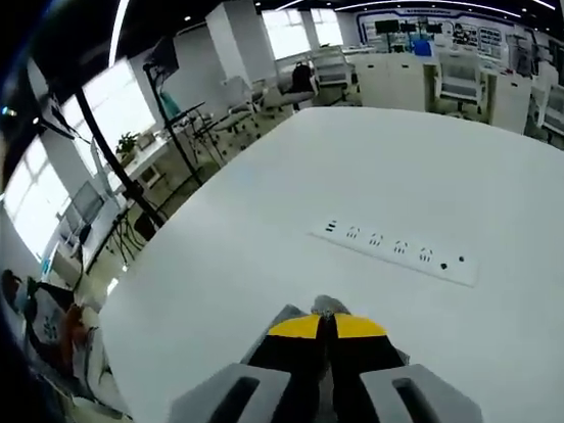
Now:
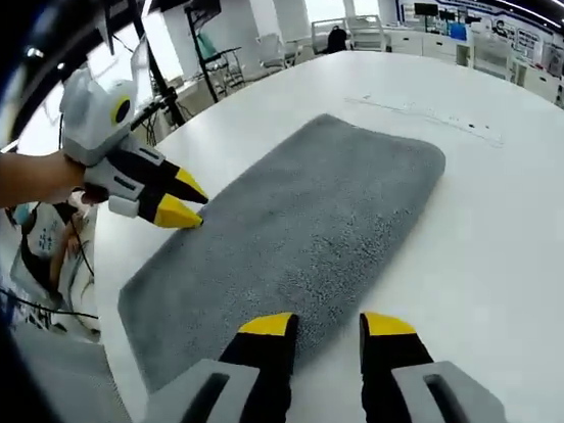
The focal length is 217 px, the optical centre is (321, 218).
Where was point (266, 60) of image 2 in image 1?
[233, 106]
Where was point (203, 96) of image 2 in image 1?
[176, 157]
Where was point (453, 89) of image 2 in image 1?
[428, 181]
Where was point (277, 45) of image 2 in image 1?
[243, 88]
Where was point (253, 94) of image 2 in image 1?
[216, 203]
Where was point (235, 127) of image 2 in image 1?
[204, 270]
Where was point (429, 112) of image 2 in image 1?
[399, 253]
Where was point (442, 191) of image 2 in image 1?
hidden
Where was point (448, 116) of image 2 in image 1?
[419, 254]
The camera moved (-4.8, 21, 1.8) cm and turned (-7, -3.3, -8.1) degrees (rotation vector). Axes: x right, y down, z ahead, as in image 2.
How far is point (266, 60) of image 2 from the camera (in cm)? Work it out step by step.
In image 1: (233, 106)
Lens distortion: too large to triangulate
Depth by eye ~ 256.2 cm
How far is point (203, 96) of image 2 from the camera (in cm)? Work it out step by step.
In image 1: (176, 157)
Lens distortion: too large to triangulate
Depth by eye ~ 177.8 cm
